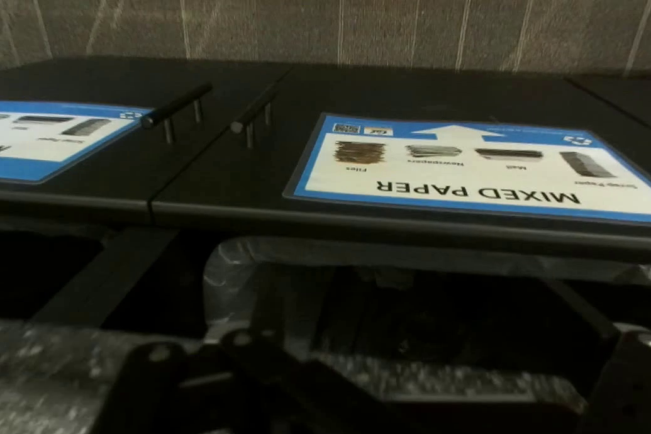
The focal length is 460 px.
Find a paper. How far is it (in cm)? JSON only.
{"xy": [512, 168], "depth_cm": 38.7}
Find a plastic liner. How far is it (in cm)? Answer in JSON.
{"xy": [389, 263], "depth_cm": 32.6}
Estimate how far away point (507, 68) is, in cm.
88.1
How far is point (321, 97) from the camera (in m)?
0.598
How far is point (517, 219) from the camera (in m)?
0.308
